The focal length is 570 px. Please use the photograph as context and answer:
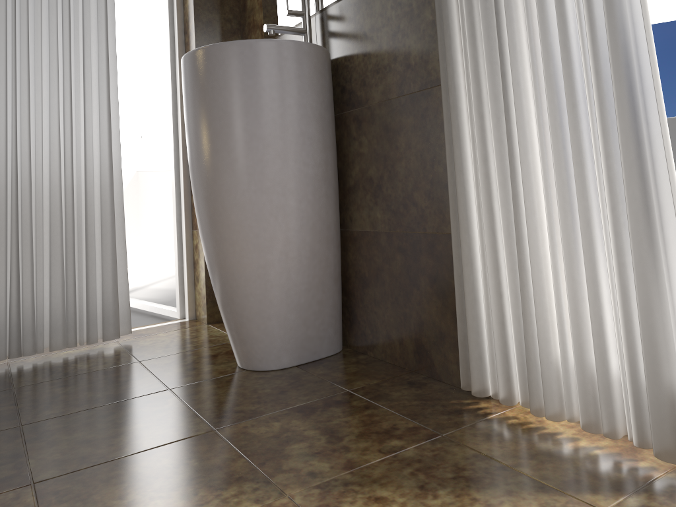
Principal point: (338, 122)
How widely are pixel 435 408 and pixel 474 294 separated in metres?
0.26

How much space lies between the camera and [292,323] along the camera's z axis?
156 centimetres

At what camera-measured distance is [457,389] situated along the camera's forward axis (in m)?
1.32

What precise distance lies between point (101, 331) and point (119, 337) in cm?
7

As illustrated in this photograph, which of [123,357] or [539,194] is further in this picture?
[123,357]

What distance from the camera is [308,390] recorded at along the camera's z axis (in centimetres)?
139

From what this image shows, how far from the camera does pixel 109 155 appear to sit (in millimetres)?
2048

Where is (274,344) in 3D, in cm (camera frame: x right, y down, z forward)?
(-17, 61, 155)

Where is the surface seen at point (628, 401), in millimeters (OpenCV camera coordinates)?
(486, 468, 956)

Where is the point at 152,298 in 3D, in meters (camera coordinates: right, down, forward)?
(-0.84, 0.79, 2.58)

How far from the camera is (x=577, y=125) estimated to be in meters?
1.02

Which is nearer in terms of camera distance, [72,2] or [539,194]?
[539,194]

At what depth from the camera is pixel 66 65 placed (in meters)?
2.02

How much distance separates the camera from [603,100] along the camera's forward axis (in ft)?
3.22

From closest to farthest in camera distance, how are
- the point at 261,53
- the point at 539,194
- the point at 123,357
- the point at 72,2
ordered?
the point at 539,194 < the point at 261,53 < the point at 123,357 < the point at 72,2

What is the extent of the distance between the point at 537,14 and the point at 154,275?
6.94 ft

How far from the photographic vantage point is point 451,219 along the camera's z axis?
1.28 m

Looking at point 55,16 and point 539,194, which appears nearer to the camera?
point 539,194

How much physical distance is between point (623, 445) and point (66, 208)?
1.75m

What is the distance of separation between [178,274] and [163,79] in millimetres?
857

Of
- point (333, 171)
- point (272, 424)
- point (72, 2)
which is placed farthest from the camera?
point (72, 2)

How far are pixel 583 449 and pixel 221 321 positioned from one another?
5.06 ft

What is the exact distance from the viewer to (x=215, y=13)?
7.90 ft
